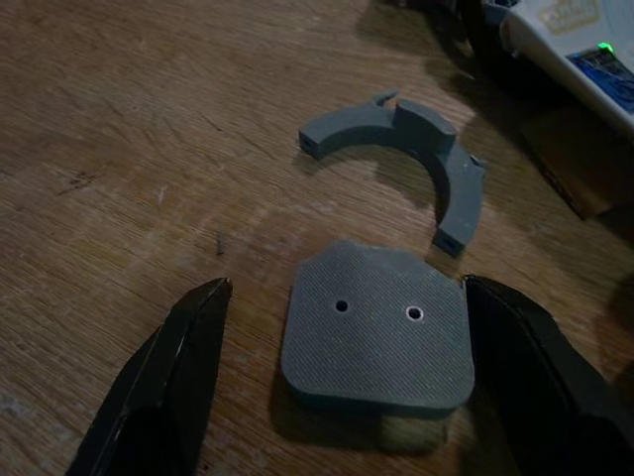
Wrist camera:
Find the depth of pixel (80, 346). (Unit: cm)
That's 10.6 cm.
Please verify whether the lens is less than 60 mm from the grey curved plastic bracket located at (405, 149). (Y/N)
N.
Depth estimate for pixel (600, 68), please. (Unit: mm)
Around 111 mm.
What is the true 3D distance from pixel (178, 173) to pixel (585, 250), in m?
It's about 0.128 m.
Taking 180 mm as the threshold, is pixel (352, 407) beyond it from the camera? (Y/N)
N.
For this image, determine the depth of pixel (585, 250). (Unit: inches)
Depth: 4.5 in.
